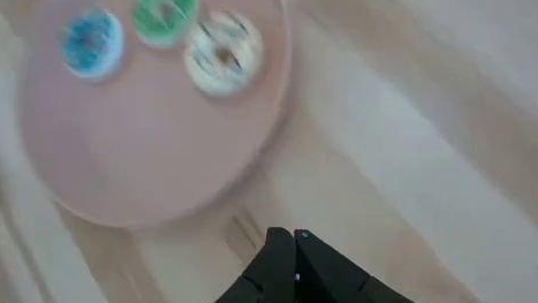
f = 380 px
Measure the width of the white donut seen at (224, 54) from the image. Use meters.
approx. 0.048 m
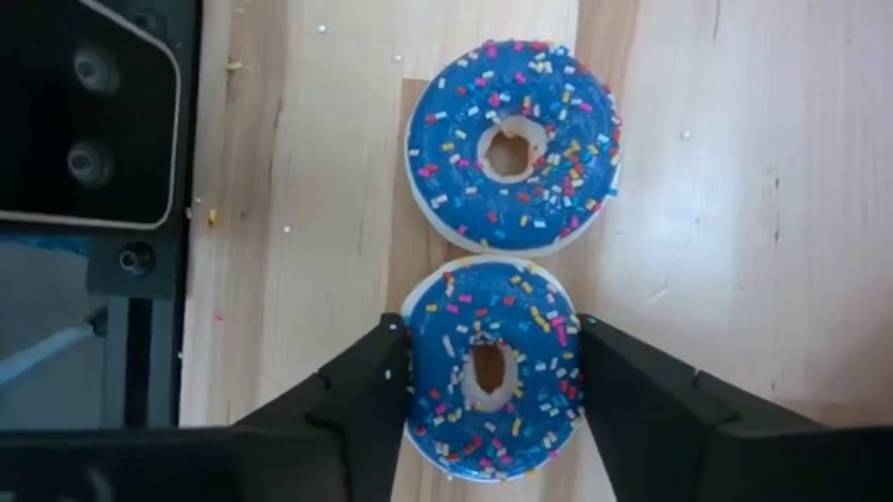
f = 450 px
Measure the width of the blue donut seen at (519, 216) from the image. Use meters.
approx. 0.046 m
